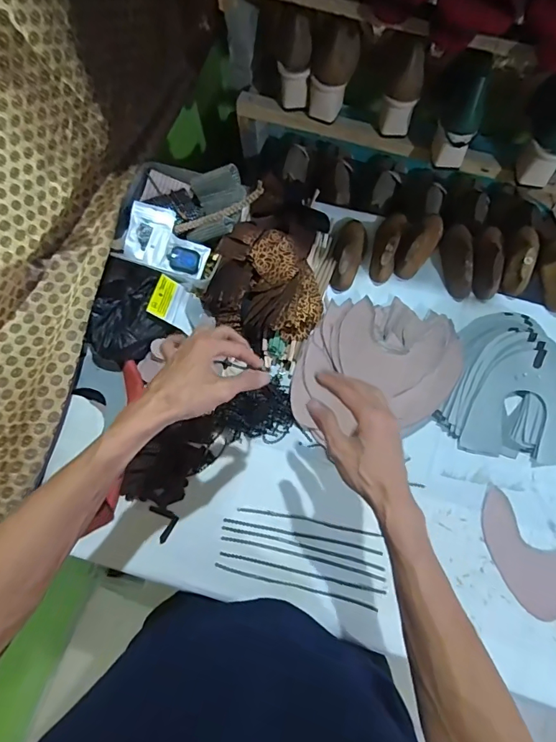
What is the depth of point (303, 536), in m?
0.636
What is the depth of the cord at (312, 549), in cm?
63.3
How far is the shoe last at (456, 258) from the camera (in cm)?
75.4
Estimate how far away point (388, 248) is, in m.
0.740
